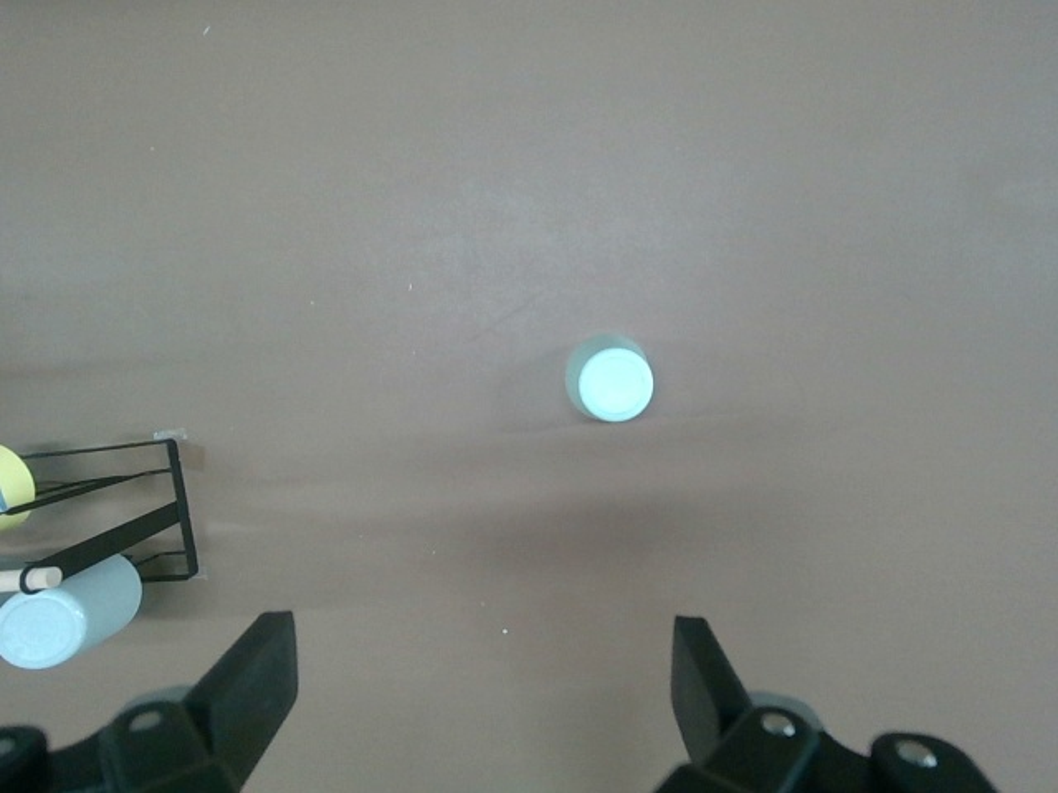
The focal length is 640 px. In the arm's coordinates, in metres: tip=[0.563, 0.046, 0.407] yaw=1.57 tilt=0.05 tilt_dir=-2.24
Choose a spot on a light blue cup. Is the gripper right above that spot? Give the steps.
Light blue cup: at (607, 370)
Spot straight below the gripper: (536, 428)
Gap right in the image ≈ 0.056 m
Gap up in the image ≈ 0.054 m
Image right, in the arm's axes = (cos(yaw), sin(yaw)) = (cos(1.57), sin(1.57)) = (0.001, 1.000)
Image up, in the arm's axes = (-sin(yaw), cos(yaw)) = (-1.000, 0.001)
Move = gap right × image right + gap up × image up = 0.056 × (0.001, 1.000) + 0.054 × (-1.000, 0.001) = (-0.054, 0.056) m
New position = tip + move = (0.563, 0.046) + (-0.054, 0.056) = (0.509, 0.102) m
Distance to move = √((-0.054)² + 0.056²) = 0.078 m
Lined up (within 0.02 m)? 0.078 ≥ 0.02, so no
